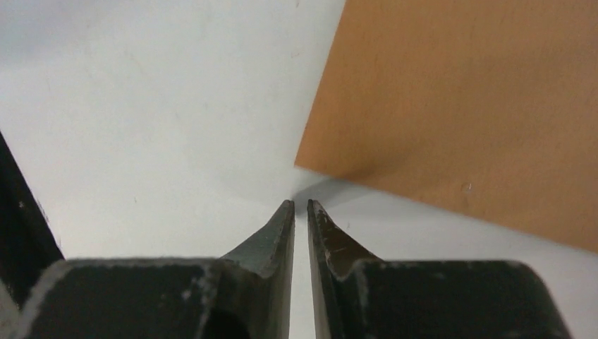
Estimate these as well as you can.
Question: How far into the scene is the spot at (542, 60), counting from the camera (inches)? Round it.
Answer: Estimated at 5 in.

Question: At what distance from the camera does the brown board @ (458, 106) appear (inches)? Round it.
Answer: I'd estimate 5 in.

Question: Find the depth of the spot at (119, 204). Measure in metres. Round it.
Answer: Depth: 0.15 m.

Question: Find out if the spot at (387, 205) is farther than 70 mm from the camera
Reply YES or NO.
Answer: YES.

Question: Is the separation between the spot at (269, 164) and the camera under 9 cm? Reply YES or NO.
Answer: NO.

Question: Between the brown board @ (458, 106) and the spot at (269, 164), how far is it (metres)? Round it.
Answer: Around 0.09 m.

